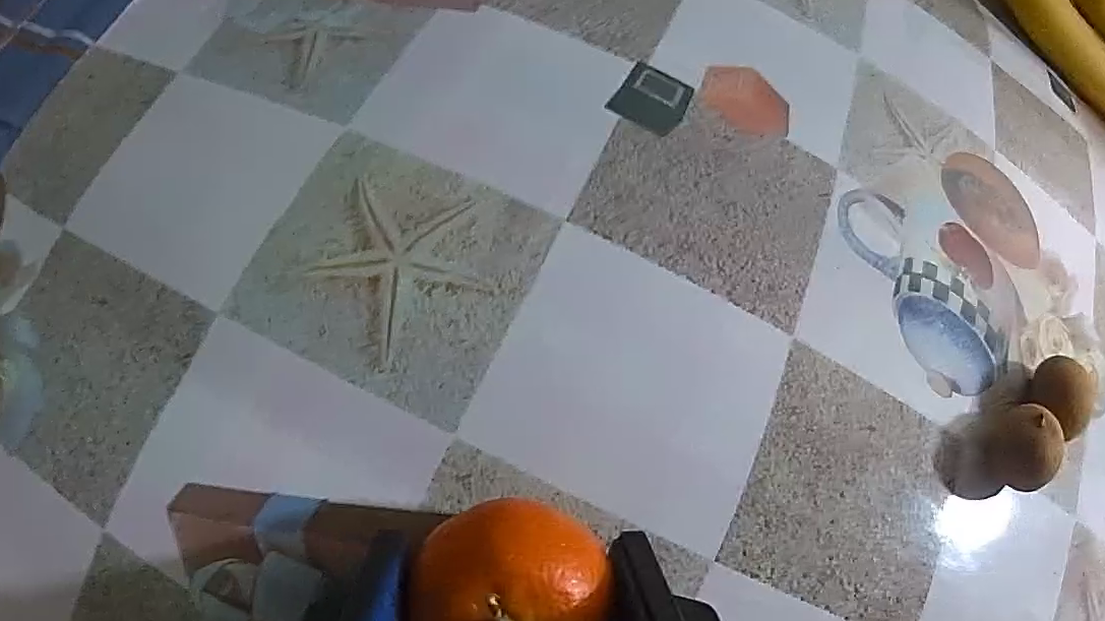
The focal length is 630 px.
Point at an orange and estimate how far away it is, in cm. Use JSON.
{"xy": [511, 580], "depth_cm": 10.2}
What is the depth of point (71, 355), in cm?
14.0
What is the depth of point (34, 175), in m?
0.154
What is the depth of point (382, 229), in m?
0.153
